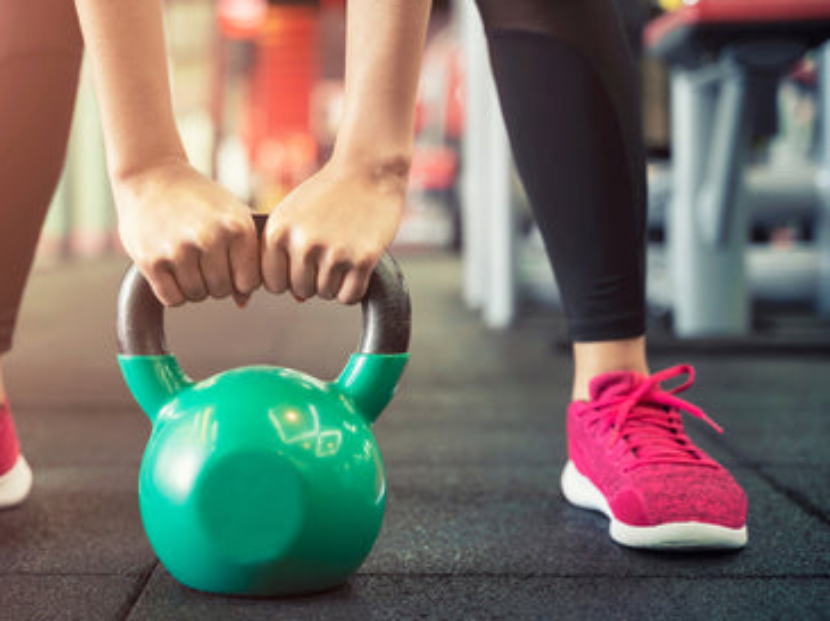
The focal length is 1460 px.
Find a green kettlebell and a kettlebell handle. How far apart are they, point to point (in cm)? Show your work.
Green kettlebell: at (264, 456), depth: about 83.0 cm
Kettlebell handle: at (374, 308), depth: about 86.5 cm
Difference in the image plane: about 10.5 cm
Depth difference = 86.5 - 83.0 = 3.5 cm
Distance = sqrt(difference in the image plane^2 + depth difference^2) = sqrt(10.5^2 + 3.5^2) = 11.1 cm
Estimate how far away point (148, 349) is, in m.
0.876
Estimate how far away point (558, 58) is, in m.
1.008
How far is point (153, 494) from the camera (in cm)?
85.6
